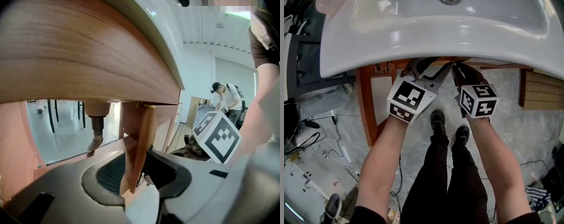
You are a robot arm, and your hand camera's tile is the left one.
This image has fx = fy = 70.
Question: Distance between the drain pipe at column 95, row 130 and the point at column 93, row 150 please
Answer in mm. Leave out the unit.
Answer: 143

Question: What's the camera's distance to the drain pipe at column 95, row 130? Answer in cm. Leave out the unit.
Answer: 20.8

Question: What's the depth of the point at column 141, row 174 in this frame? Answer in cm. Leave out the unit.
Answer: 15.0

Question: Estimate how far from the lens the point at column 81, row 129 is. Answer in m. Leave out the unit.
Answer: 0.667

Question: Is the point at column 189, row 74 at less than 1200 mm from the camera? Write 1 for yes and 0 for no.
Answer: 0

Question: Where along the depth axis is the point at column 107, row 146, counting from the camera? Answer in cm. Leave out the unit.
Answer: 34.2

